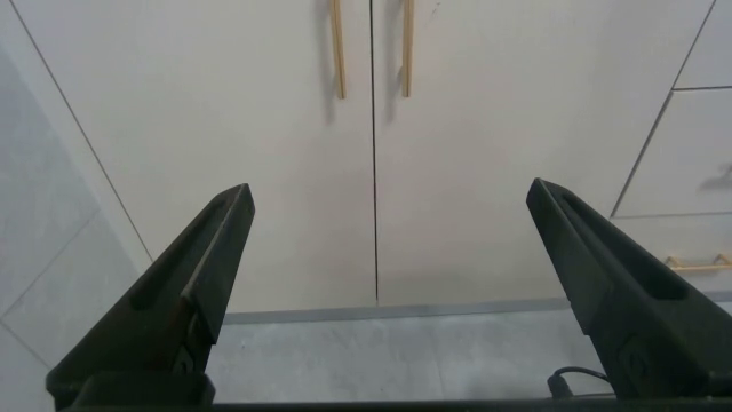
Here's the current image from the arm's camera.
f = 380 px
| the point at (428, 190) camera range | 59.0 cm |
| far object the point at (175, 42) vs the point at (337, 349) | the point at (337, 349) |
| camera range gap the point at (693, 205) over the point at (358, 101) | 13.1 cm |
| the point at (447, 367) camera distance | 77.1 cm |
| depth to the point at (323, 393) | 73.8 cm |
